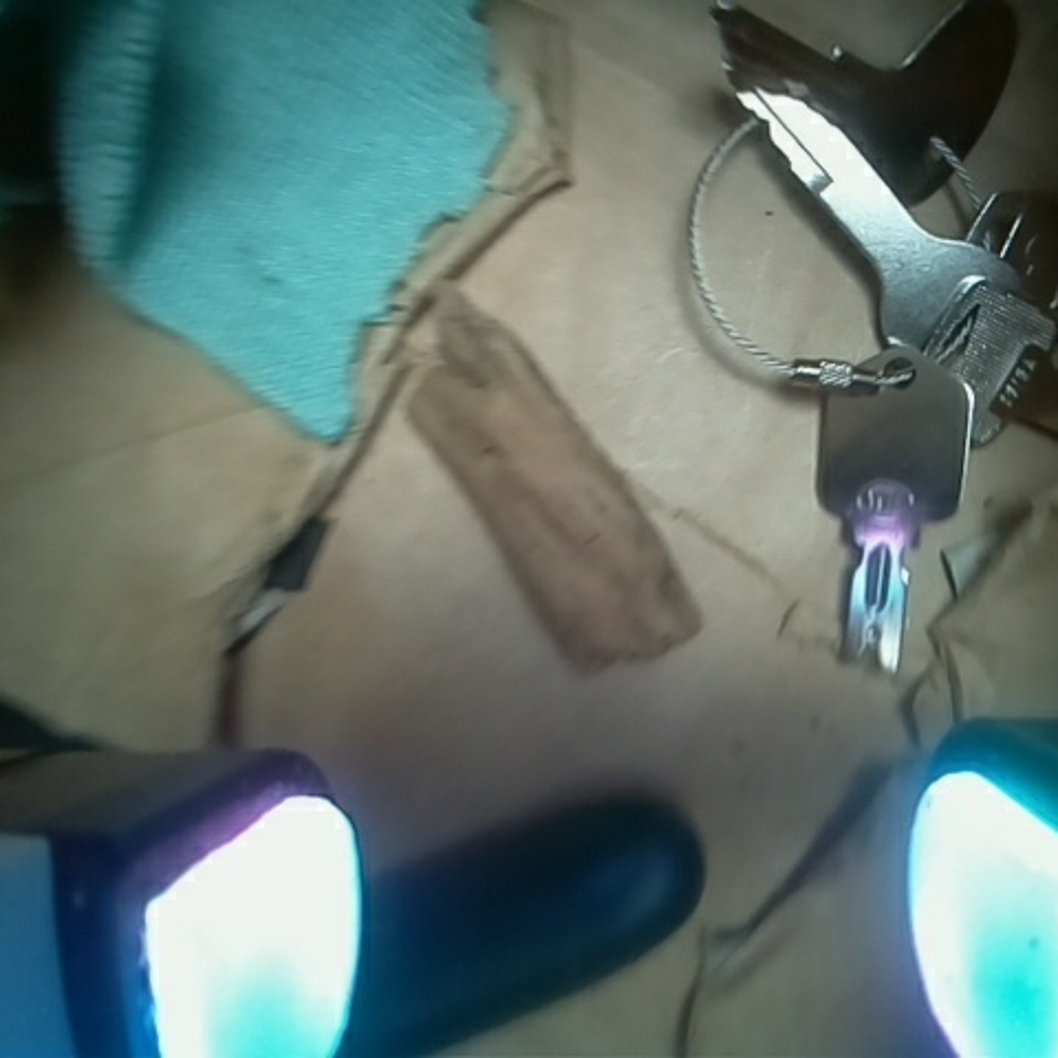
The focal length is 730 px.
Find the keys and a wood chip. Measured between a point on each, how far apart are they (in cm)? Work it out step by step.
Keys: at (900, 375), depth ~ 11.8 cm
Wood chip: at (552, 497), depth ~ 11.4 cm
Difference across the image ~ 6.0 cm
Depth difference = 11.8 - 11.4 = 0.4 cm
Distance = sqrt(difference across the image**2 + depth difference**2) = sqrt(6.0**2 + 0.4**2) = 6.0 cm
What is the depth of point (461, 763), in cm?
12.0
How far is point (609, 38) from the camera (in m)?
0.116
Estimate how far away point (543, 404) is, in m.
0.113
